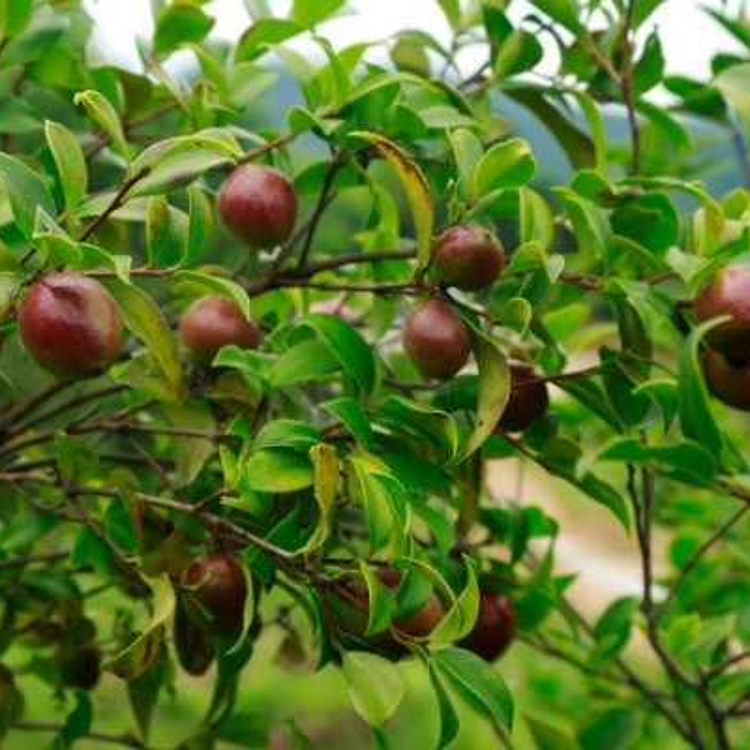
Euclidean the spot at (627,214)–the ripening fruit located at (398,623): 18.5 cm
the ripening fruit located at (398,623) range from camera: 55.9 cm
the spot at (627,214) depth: 61.2 cm
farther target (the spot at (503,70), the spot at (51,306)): The spot at (503,70)
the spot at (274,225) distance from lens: 60.3 cm
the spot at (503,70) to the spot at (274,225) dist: 13.8 cm
